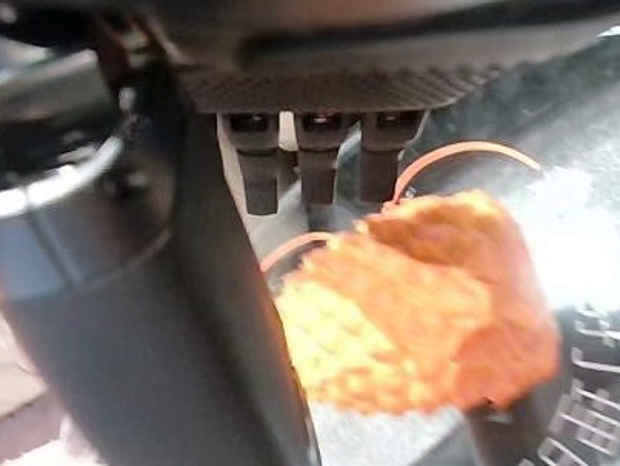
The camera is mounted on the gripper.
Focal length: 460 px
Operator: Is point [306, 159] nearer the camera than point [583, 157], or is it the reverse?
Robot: Point [306, 159].
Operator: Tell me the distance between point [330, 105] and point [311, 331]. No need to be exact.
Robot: Approximately 162 millimeters.
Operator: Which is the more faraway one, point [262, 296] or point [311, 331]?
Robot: Point [311, 331].
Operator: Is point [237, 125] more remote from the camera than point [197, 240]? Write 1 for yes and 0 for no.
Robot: 1
